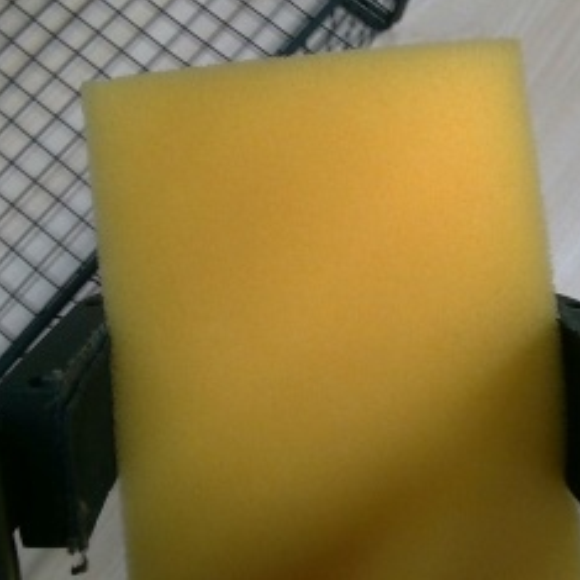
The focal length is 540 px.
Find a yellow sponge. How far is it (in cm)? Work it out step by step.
Position in the image: (331, 304)
Edges: (115, 349), (550, 307)
Apparent size = √((550 - 115)² + (349 - 307)²) = 437 px
Actual size ≈ 6.7 cm
Depth = focal length · actual size / apparent size = 540 · 6.7 / 437 = 8.3 cm
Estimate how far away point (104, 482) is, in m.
0.078
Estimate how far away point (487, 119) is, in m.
0.079
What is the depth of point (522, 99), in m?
0.082
